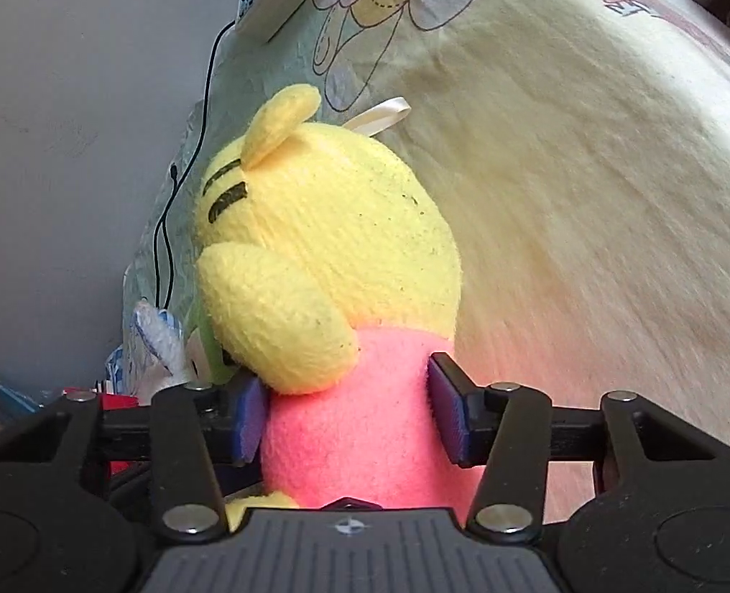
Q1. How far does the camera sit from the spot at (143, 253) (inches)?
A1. 29.2 inches

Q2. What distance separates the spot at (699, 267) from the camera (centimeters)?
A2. 13.8 centimeters

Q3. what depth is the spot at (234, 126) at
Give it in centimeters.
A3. 49.1 centimeters

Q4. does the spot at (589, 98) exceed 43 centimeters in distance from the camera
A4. No

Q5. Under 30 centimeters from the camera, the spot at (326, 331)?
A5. Yes

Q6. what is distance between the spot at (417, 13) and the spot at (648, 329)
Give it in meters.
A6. 0.214 meters

